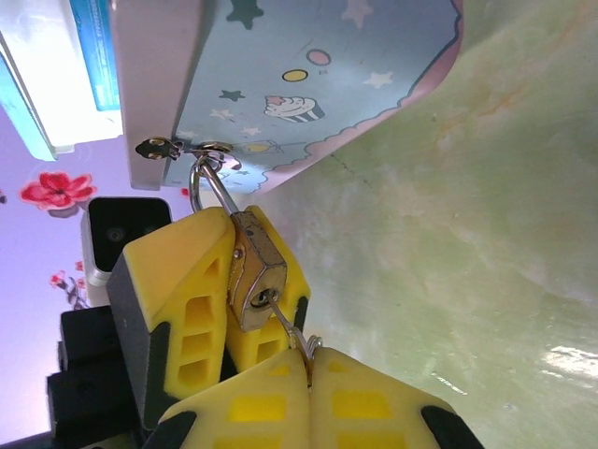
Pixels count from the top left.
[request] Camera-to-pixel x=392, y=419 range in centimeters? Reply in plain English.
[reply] 6.0 cm.
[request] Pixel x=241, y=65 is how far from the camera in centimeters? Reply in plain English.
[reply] It's about 8.3 cm away.
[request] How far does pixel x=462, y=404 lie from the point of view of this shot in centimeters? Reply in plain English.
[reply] Around 13.8 cm.
